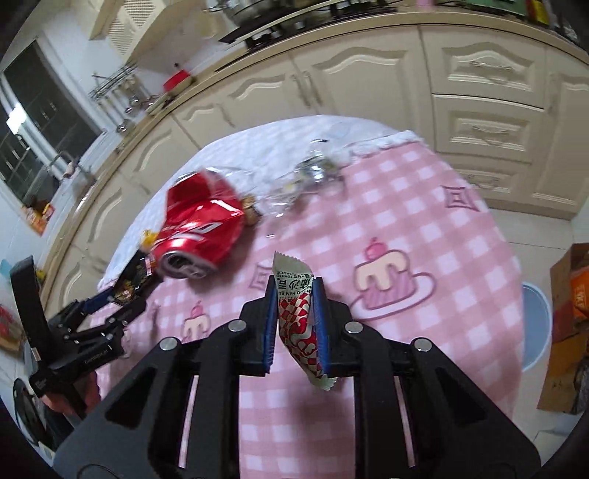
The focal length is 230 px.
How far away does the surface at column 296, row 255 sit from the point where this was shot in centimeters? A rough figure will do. 17 cm
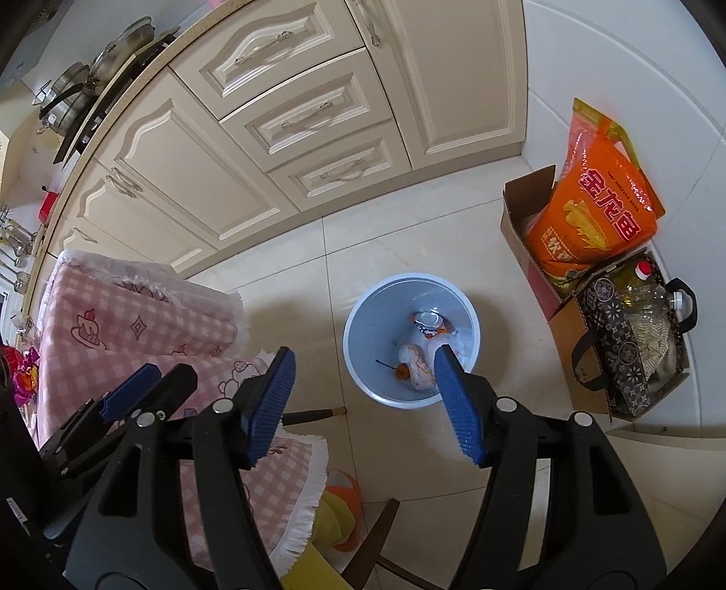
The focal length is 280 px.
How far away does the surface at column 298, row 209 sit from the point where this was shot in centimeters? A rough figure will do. 94 cm
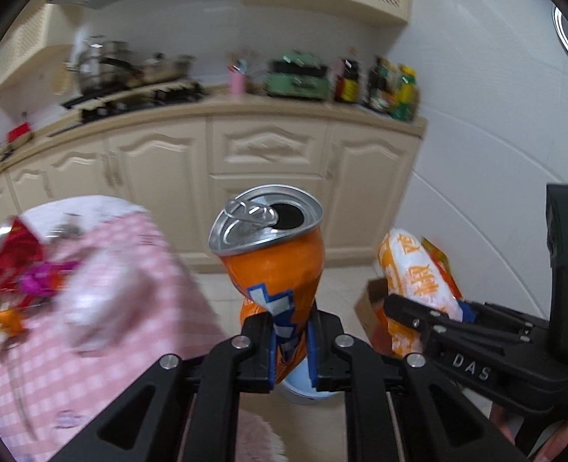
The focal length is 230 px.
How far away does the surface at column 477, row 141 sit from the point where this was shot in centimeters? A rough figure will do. 52 cm
